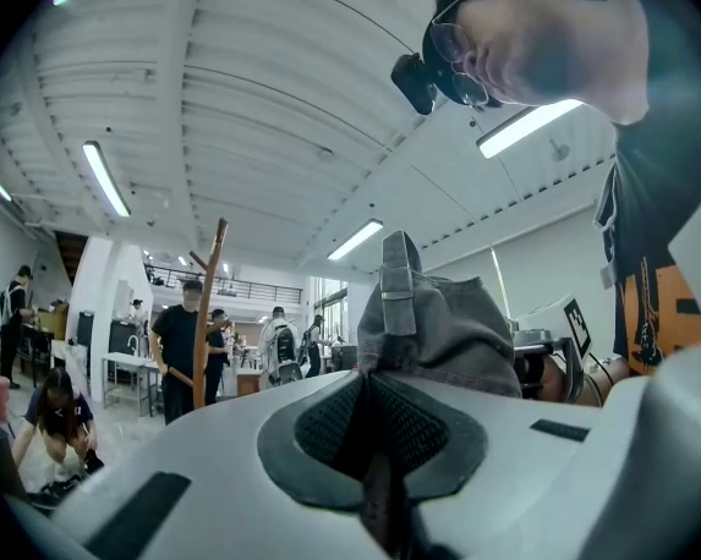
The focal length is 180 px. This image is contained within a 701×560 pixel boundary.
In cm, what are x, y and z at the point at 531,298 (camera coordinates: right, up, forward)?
(265.0, -28.9, 200.3)

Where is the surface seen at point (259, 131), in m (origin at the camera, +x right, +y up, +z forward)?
(-0.804, 1.277, 1.267)

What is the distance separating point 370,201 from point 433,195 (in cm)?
81.3

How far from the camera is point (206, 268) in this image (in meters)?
0.581

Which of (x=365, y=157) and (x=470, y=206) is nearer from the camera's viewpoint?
(x=365, y=157)

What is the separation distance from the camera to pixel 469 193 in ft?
6.443

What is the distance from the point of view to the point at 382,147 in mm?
1479

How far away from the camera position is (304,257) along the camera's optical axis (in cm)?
359.1

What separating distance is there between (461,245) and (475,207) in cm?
77.6

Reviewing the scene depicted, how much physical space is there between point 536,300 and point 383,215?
8.556ft

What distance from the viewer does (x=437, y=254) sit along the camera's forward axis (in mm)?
3246

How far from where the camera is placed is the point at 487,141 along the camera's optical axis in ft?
3.073

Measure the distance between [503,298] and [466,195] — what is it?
1.720 metres

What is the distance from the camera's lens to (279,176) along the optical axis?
180.5cm

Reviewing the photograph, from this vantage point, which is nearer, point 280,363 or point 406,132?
point 406,132

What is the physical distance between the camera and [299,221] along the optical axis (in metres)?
2.649

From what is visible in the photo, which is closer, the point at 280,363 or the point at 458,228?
the point at 280,363
